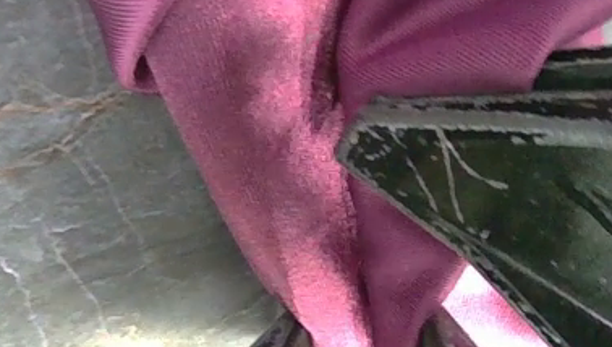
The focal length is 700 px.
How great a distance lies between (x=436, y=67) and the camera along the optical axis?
10.5cm

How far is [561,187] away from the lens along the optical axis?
0.327ft

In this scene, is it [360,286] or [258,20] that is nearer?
[258,20]

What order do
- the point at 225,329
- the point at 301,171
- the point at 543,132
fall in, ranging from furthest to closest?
the point at 225,329 > the point at 301,171 > the point at 543,132

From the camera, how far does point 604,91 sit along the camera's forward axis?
95 mm

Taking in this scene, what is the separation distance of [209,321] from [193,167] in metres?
0.035

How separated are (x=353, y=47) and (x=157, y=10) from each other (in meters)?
0.032

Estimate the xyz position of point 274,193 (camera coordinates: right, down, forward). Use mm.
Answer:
(-5, 4, 117)

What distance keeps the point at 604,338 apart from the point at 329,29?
6.7 centimetres

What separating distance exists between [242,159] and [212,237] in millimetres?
23

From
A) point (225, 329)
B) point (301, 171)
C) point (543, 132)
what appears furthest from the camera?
point (225, 329)

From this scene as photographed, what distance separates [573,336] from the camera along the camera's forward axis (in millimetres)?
110

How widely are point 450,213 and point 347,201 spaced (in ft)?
0.076

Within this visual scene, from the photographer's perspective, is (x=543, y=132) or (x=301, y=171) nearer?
(x=543, y=132)

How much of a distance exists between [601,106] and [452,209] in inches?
1.14

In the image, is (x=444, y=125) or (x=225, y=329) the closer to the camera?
(x=444, y=125)

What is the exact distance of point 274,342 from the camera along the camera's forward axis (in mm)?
117

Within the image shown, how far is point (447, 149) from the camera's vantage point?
10.3 centimetres

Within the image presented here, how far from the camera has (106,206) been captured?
0.115 meters

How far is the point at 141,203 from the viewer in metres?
0.117

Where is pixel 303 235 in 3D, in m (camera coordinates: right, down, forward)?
(0.000, 0.011, 0.125)

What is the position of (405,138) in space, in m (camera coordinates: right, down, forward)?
(0.015, -0.005, 0.105)

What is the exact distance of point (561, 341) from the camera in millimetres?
109
